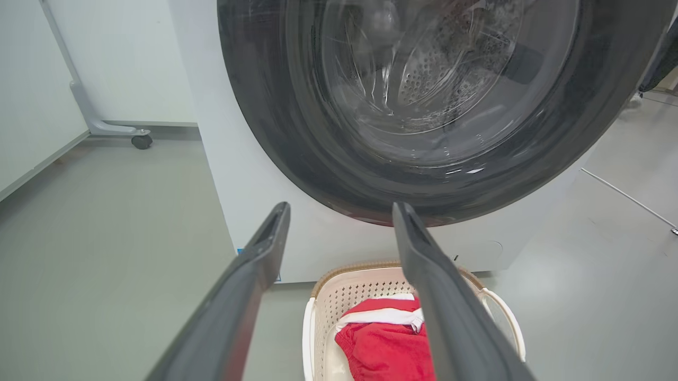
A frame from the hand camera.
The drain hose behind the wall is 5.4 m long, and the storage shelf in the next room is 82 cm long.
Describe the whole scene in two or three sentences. Two dark gripper fingers point toward the front of a white machine with a large, round, see-through door. Below it, a light-coloured basket holding red and white fabric sits on a smooth grey floor. White panels and a leg with a caster are visible on the left.
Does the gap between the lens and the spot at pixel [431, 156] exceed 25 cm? yes
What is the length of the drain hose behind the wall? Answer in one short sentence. The drain hose is 5.4 m long.
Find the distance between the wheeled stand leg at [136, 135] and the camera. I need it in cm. 93.6
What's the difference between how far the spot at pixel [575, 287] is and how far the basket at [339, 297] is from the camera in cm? 14.8
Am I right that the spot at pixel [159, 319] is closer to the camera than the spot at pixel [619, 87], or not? no
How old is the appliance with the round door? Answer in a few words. Can't tell from the photo.
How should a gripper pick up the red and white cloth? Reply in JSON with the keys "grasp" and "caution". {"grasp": "Lower the open fingers over a raised fold and pinch it, then lift straight up", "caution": "Avoid catching the rim of the container around it"}
